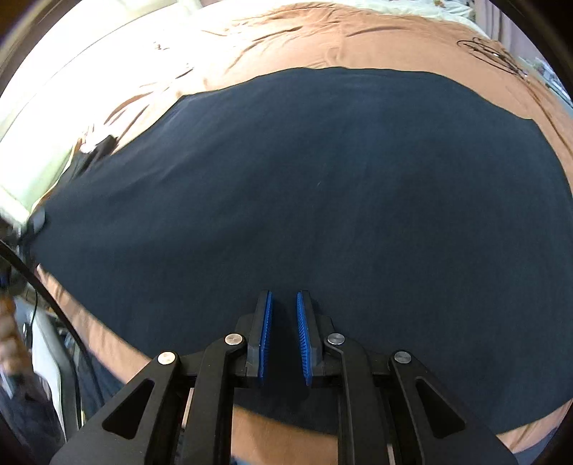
Judging by eye, the dark navy garment at 304,200 is 150 mm from the camera.
In this image, the depth of the surface at 367,195 is roughly 143 mm.
The direct distance between the surface at 133,246 and the surface at 367,195 works out to 183 mm.
Weighing the surface at 133,246 against the surface at 271,280 for camera distance, the nearer is the surface at 271,280.
The camera sees the surface at 306,239 at a depth of 137 mm.
The surface at 447,293 lies at roughly 105 mm from the camera.
The segment joining the surface at 271,280 and the dark navy garment at 304,200 has a length of 57 mm.
